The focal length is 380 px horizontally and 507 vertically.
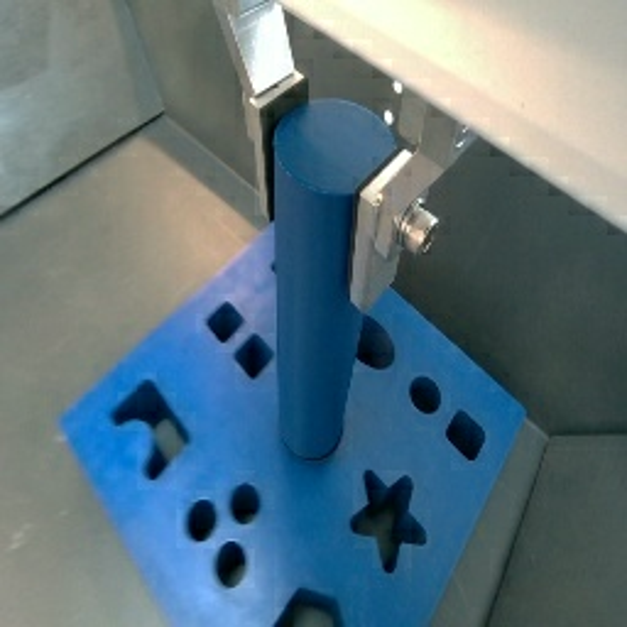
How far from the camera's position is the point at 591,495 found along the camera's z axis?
258 mm

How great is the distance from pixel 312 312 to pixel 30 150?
1.383 ft

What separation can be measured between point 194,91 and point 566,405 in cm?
44.4

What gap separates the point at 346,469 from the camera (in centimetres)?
24.4

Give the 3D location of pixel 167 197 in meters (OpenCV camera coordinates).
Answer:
(-0.155, -0.098, 0.425)

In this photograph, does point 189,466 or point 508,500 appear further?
point 508,500

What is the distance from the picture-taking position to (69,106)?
434mm

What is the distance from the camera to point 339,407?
0.20 meters

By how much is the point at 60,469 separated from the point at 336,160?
284mm

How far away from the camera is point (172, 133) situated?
1.567ft

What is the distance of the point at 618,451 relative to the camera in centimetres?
26.6

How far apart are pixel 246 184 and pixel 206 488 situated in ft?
0.92

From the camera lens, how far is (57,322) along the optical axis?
13.56 inches

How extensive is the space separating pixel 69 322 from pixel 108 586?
18.1 cm

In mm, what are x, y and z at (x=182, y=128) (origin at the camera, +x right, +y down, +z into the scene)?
(-158, -176, 483)

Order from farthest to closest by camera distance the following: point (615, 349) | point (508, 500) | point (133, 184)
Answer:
point (133, 184) > point (508, 500) > point (615, 349)

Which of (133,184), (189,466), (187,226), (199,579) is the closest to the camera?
(199,579)

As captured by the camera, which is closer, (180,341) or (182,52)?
(180,341)

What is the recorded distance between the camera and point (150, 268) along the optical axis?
1.239ft

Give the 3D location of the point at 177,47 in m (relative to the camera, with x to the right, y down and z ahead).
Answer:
(-0.150, -0.232, 0.440)

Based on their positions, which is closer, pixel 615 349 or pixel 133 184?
pixel 615 349

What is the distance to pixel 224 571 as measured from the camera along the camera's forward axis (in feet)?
0.79

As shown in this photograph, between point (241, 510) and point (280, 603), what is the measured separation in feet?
0.19
